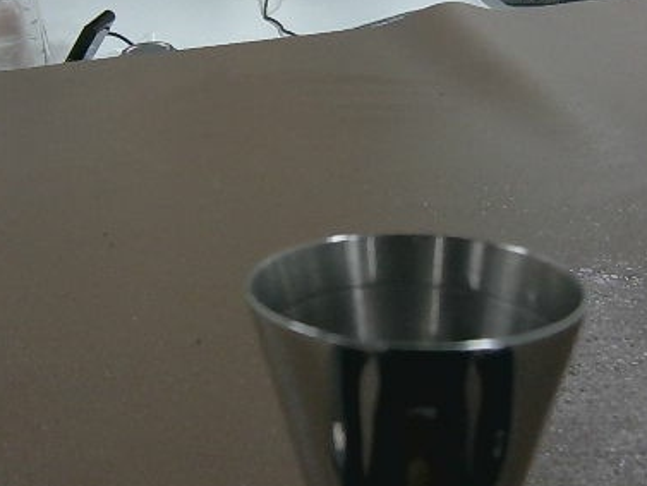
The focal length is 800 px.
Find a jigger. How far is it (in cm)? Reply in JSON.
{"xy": [436, 411], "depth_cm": 15.5}
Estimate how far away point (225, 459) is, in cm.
24.6
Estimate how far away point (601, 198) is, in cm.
37.3
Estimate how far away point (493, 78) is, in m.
0.507
